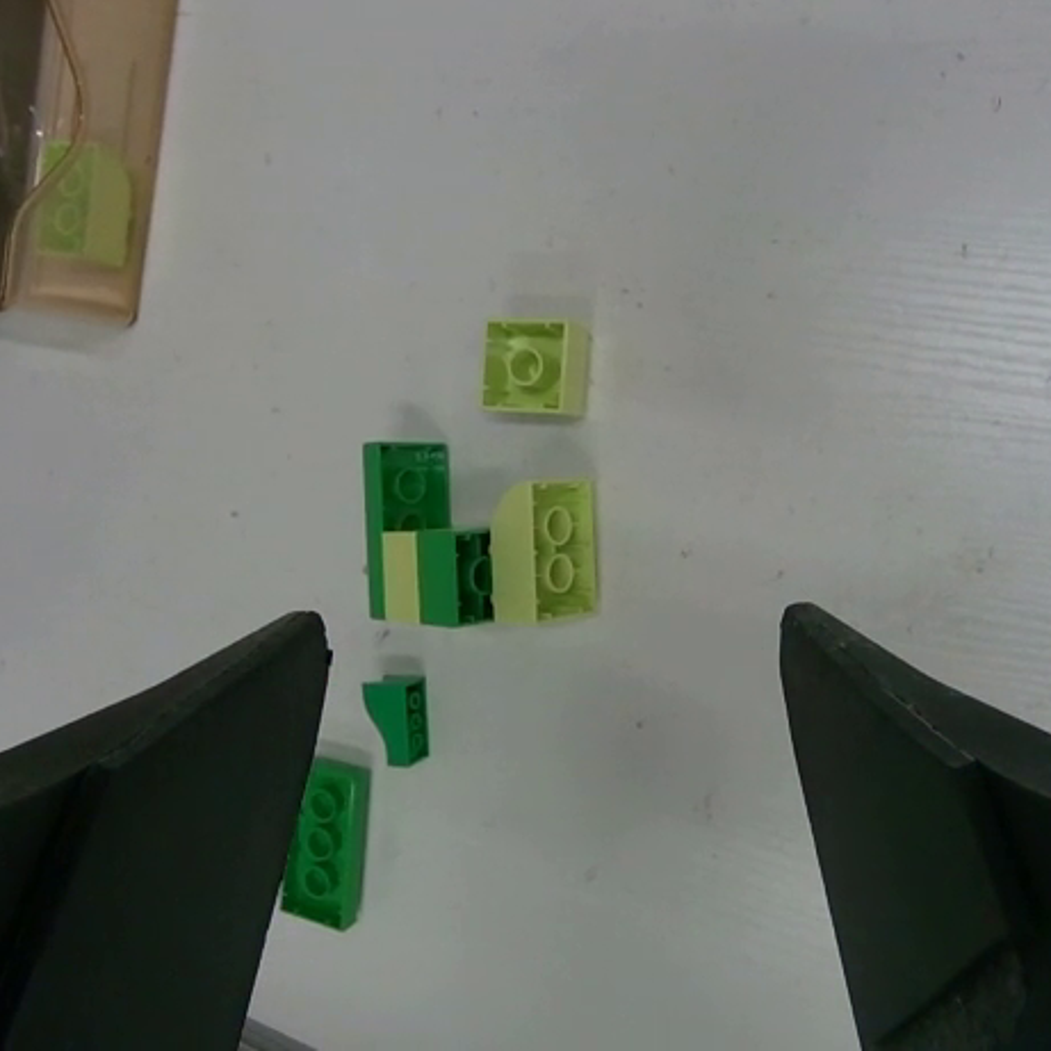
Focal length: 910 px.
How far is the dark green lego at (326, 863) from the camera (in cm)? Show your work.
Actual size ~ 6.7 cm
Edge pixels: (317, 921), (344, 761)
Size in pixels = sqrt((344 - 317)**2 + (921 - 761)**2) = 162 px
Depth = focal length * actual size / size in pixels = 910 * 6.7 / 162 = 37.6 cm
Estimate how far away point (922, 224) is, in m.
0.28
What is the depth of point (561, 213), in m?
0.32
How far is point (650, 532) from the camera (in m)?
0.31
